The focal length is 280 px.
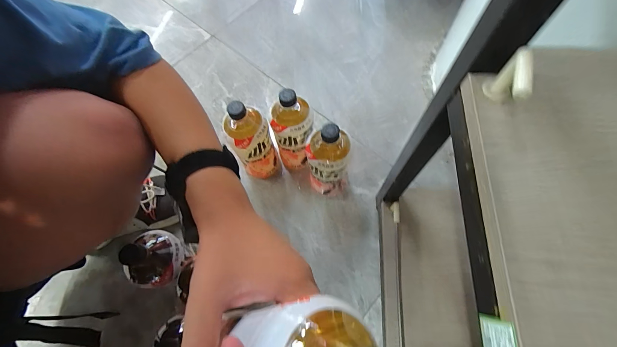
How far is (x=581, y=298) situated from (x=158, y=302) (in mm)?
636

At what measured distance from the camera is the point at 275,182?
0.649m

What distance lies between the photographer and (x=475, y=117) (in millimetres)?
209

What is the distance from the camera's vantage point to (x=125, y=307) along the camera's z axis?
541mm

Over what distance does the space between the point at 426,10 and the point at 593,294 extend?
33.57 inches

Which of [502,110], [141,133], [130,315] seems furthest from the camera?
[130,315]

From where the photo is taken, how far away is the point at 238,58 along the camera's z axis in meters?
0.792

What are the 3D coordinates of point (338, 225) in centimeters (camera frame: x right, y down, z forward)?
(6.5, 11.5, 61.0)

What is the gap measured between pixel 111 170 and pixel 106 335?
476mm

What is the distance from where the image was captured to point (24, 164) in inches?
7.84

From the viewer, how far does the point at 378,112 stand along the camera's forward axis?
70.2 centimetres

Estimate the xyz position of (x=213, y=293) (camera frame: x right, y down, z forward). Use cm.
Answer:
(-6.8, 8.6, 20.0)

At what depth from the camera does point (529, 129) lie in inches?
8.00

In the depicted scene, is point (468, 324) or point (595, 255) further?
point (468, 324)

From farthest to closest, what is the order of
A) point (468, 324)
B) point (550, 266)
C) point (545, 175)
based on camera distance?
point (468, 324)
point (545, 175)
point (550, 266)

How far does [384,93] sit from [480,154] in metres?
0.557

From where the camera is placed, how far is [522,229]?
178 mm

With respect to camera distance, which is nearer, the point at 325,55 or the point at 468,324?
the point at 468,324

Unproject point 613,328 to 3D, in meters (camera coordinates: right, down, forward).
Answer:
(0.170, 0.087, 0.156)

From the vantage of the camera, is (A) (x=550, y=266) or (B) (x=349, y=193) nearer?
(A) (x=550, y=266)

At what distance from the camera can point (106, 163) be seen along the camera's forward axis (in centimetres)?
22.6

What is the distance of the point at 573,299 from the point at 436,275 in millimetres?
359
